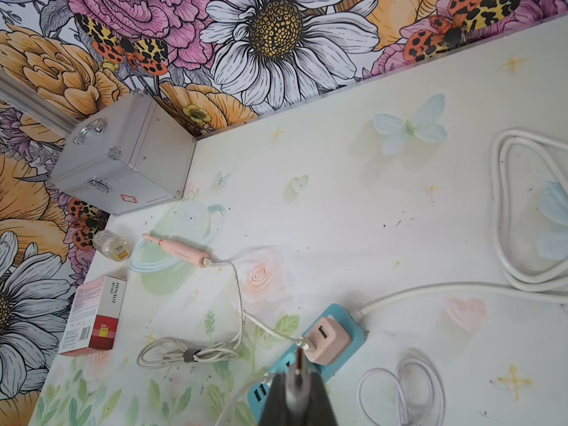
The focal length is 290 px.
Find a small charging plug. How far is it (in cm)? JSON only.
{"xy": [330, 338], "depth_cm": 28.7}
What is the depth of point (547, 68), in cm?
36.4
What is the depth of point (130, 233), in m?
0.68
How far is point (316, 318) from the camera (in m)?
0.35
